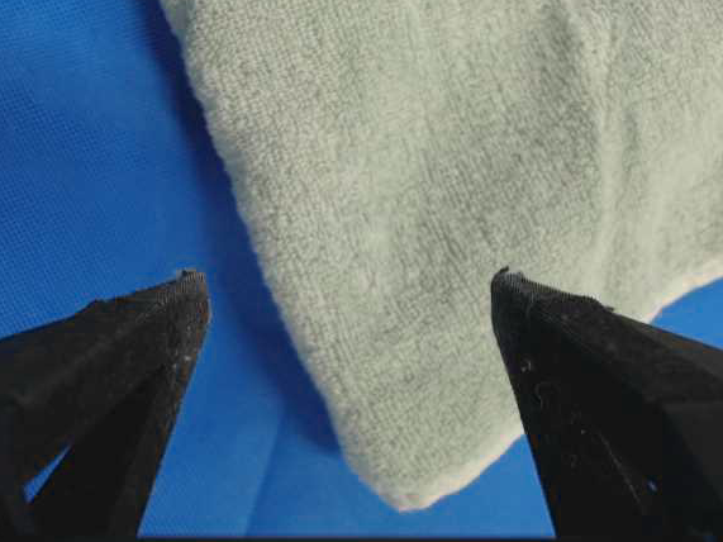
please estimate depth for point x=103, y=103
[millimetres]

about 242 mm

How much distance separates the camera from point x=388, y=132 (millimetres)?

about 255 mm

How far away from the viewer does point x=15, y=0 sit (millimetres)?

about 231 mm

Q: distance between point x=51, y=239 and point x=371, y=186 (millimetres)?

about 99 mm

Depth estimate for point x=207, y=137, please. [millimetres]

about 253 mm

